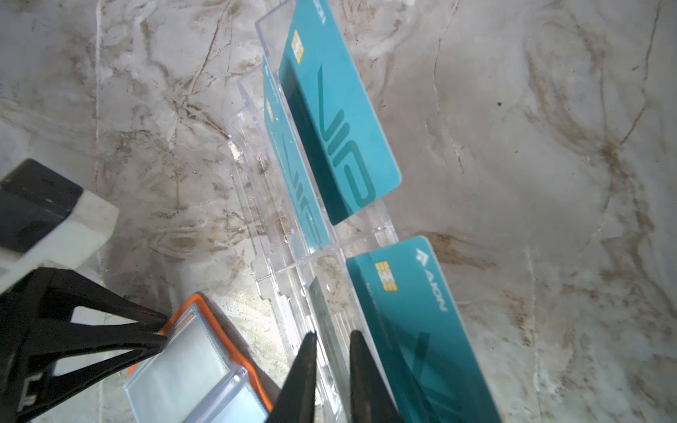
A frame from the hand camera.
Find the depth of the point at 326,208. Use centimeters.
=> 12 centimeters
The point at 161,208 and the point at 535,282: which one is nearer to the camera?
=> the point at 535,282
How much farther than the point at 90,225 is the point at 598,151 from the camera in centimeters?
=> 3 centimeters
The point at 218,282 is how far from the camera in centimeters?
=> 20 centimeters
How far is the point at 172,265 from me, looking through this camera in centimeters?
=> 21 centimeters
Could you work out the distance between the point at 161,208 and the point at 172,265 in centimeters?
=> 5 centimeters
